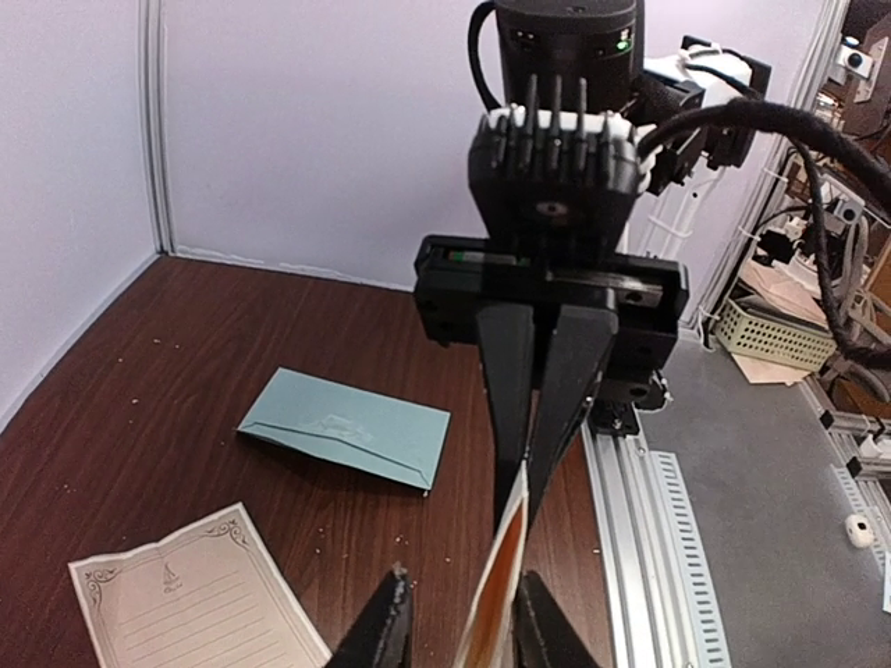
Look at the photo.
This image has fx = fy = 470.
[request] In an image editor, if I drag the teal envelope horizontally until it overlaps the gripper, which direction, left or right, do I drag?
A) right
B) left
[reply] A
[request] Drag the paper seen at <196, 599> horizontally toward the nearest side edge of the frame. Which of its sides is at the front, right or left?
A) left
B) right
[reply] A
